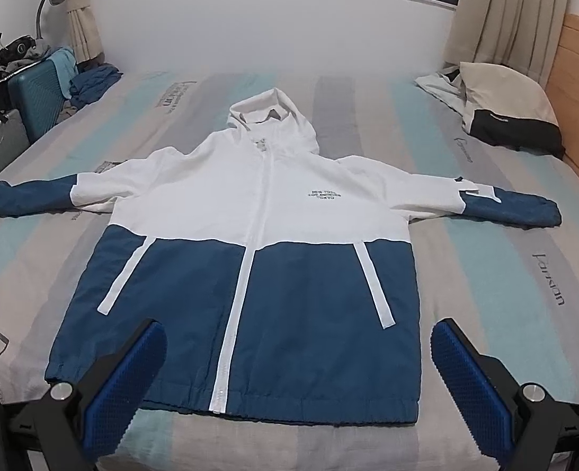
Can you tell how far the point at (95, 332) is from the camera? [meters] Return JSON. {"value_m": 0.390}
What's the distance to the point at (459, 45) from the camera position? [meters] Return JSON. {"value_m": 1.014}
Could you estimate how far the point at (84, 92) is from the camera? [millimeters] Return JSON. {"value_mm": 1095}
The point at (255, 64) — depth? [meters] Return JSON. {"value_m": 1.241}
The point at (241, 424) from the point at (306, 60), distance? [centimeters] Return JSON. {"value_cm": 129.9}
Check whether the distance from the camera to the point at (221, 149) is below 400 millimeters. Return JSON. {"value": false}
